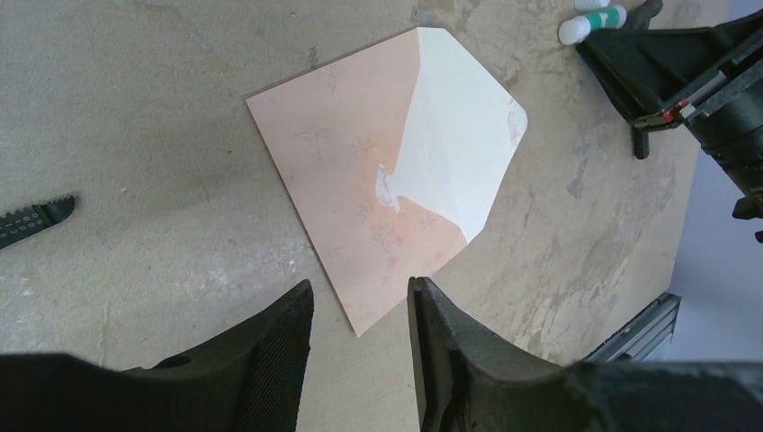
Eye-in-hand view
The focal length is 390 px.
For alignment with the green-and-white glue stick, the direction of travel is right.
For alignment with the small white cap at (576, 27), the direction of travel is right.
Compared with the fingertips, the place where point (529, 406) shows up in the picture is lower.
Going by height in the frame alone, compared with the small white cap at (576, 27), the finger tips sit lower.
